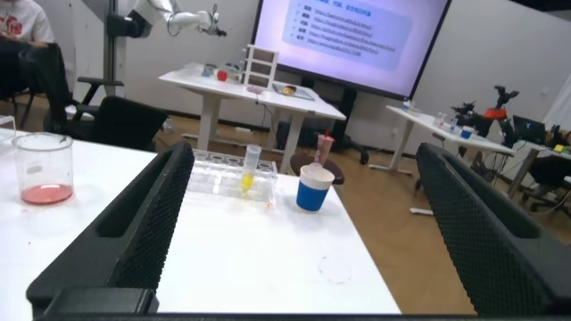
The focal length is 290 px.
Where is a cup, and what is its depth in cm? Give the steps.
Location: (316, 178)
Edge pixels: (301, 208), (321, 166)
Apparent size = sqrt((321 - 301)^2 + (208 - 166)^2) = 47 px
True size ≈ 11.0 cm
Distance from the camera = focal length * true size / apparent size = 290 * 11.0 / 47 = 67.9 cm
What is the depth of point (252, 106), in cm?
359.7
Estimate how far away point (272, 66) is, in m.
2.124
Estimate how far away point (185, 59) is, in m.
3.271
